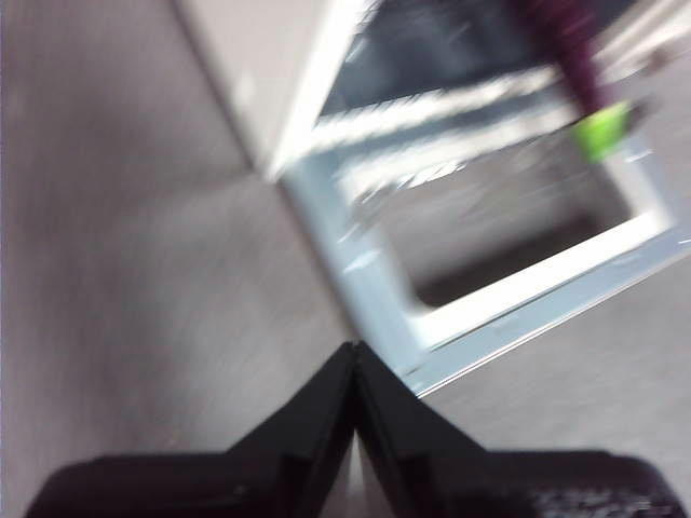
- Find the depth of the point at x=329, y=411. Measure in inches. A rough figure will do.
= 4
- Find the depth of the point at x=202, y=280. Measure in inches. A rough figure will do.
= 12
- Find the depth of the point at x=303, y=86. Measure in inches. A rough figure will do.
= 9
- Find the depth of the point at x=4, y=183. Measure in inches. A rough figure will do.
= 11
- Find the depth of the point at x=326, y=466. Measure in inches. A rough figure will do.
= 3
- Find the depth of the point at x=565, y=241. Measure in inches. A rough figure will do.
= 16
